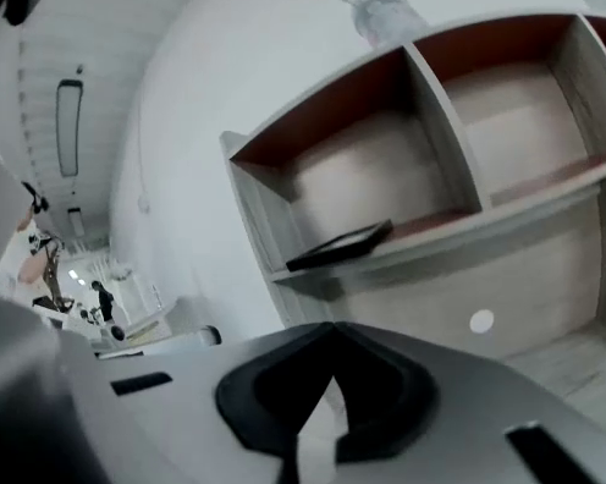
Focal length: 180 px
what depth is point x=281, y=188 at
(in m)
~0.388 m
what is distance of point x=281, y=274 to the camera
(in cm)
~28.1 cm
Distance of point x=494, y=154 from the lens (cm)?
~17.6 cm
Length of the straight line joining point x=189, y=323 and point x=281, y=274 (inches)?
~38.8 in
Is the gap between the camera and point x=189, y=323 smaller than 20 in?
nope
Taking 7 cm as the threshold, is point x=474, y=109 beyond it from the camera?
yep
